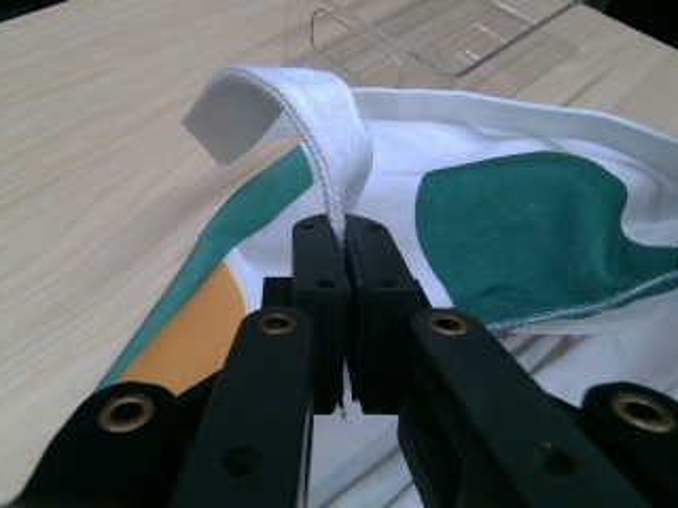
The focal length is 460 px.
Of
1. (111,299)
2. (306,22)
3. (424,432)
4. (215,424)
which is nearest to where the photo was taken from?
(215,424)

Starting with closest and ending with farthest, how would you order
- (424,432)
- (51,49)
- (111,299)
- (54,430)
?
(424,432) < (54,430) < (111,299) < (51,49)

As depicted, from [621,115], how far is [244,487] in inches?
18.44

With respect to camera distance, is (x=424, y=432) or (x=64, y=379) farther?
(x=64, y=379)

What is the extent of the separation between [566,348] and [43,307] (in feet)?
0.941

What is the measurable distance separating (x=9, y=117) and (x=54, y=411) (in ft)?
0.744

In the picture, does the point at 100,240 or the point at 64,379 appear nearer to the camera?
the point at 64,379

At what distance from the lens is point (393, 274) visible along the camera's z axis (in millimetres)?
89

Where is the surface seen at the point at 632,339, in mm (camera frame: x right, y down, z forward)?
(162, 47, 265)

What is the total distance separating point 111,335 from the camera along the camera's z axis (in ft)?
0.788

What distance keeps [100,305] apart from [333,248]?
20.0cm

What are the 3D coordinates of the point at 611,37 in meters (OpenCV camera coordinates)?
(0.278, -0.223, 0.489)

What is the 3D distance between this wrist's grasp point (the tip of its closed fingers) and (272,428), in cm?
6.1

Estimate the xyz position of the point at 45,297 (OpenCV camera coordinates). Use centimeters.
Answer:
(-16.5, 2.4, 24.6)

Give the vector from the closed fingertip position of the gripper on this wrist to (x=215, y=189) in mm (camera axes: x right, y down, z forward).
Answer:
(-85, -46, 194)

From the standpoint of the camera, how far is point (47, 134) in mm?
312

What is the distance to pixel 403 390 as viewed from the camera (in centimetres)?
8.4

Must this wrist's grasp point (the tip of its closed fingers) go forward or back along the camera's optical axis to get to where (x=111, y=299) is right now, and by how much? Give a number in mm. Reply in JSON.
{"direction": "forward", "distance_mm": 139}

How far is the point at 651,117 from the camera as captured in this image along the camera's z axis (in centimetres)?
41.7

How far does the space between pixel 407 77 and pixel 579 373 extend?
0.894 ft

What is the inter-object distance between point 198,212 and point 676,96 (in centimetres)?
44.4

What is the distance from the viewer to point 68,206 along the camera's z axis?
281 mm

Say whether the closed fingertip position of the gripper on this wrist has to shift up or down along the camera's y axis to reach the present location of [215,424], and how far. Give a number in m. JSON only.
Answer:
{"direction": "down", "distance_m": 0.019}

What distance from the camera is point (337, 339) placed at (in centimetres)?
8.4

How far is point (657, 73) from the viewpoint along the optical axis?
1.511ft

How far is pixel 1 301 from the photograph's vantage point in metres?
0.241
